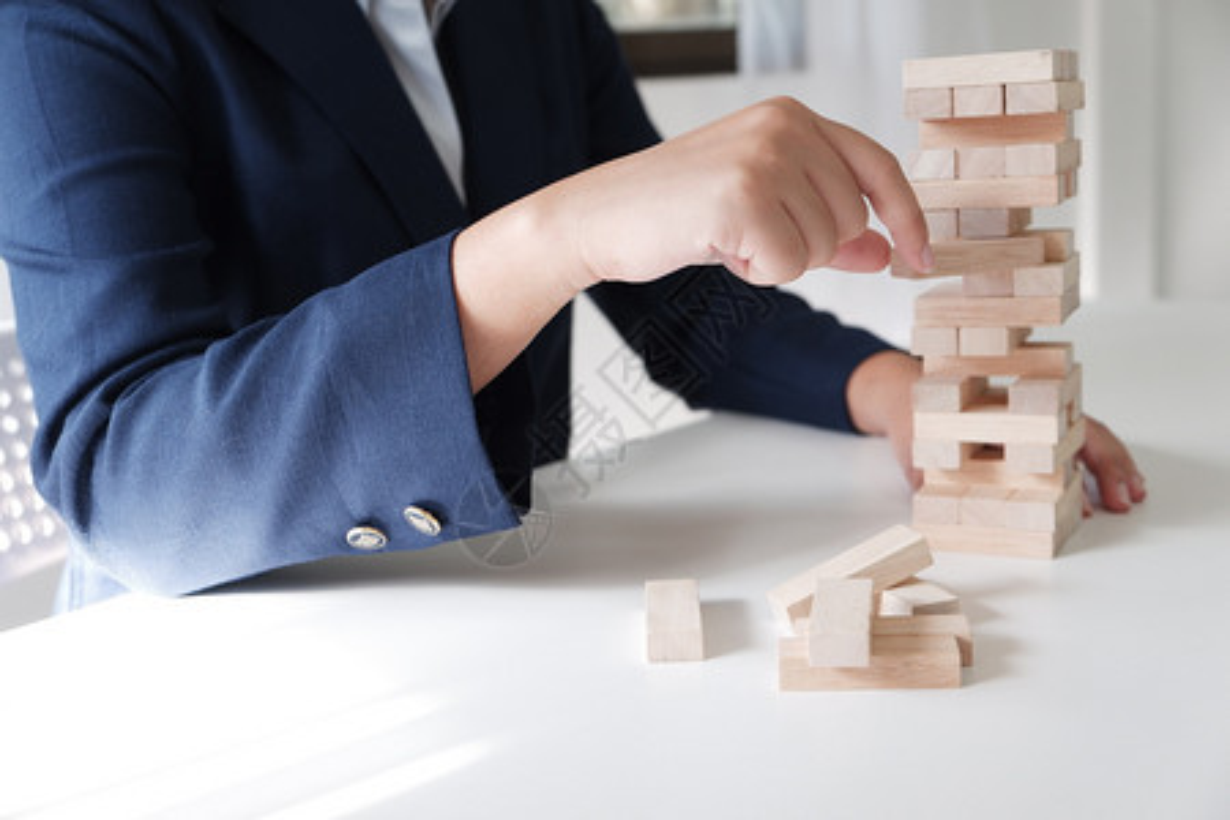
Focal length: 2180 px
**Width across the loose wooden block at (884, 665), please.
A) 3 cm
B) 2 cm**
B

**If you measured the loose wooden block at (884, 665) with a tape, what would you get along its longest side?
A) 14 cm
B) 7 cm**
B

